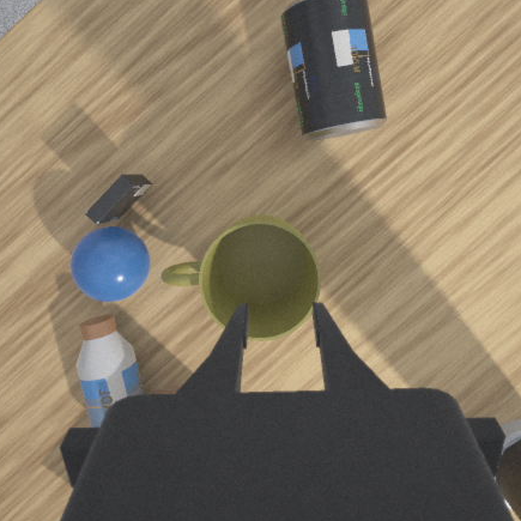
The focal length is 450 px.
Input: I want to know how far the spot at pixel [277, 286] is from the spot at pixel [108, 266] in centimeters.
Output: 15.5
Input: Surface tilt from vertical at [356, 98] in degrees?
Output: 78
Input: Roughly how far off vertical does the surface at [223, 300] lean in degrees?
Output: 2
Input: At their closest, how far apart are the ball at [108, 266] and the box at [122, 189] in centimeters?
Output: 0.5
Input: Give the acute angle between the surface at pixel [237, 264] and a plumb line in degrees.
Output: 90
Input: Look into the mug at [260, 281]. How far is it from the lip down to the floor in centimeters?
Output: 8.6
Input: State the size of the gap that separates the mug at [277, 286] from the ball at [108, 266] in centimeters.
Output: 1.7
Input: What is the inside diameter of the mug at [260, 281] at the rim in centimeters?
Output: 9.0
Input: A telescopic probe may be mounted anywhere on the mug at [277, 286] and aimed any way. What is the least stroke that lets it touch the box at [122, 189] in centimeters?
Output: 6.5
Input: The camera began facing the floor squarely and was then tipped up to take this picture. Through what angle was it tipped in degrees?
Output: 11
